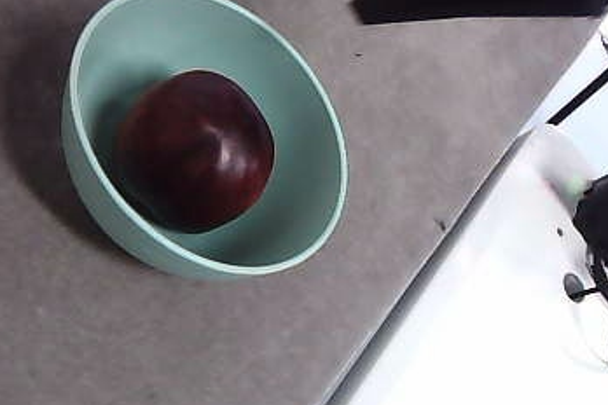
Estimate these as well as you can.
Which is it in the photo: is the bowl @ (320, 231) to the left or to the right of the plum?
=> Right
Hey, can you tell me if the plum is wider than 100 millimeters? Return a boolean.
=> False
Which vertical direction in the frame gets the plum over to the bowl @ (320, 231)?
=> Down
